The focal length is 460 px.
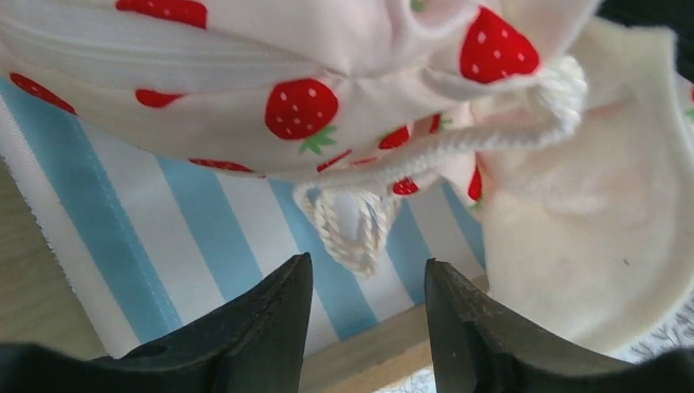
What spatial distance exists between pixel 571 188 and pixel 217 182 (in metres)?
0.142

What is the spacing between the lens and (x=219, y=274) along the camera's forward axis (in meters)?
0.203

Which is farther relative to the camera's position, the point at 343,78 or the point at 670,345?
the point at 670,345

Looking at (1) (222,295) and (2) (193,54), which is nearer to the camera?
(2) (193,54)

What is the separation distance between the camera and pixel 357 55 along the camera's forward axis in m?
0.084

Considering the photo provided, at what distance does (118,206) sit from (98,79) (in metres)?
0.107

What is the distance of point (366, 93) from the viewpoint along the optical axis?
0.090 metres

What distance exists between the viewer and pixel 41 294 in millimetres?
204

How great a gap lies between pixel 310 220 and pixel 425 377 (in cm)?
17.8

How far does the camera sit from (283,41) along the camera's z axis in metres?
0.083

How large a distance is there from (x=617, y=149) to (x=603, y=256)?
0.034 meters

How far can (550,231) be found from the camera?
14.4 centimetres

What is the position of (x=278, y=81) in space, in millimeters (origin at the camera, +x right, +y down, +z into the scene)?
(-13, -22, 89)

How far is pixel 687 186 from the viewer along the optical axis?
11.0 cm

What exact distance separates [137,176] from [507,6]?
0.159m

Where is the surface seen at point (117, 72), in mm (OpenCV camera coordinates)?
(-44, -24, 91)

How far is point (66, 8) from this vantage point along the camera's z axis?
0.280 feet

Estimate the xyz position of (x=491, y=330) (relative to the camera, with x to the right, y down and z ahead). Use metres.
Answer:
(0.027, 0.025, 0.083)

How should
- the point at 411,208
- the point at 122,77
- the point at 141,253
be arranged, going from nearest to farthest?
1. the point at 122,77
2. the point at 141,253
3. the point at 411,208

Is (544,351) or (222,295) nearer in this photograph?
(544,351)

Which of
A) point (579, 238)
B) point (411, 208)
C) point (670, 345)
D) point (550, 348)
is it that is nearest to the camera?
point (550, 348)

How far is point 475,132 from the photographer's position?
4.24 inches

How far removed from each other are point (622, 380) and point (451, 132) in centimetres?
8.3
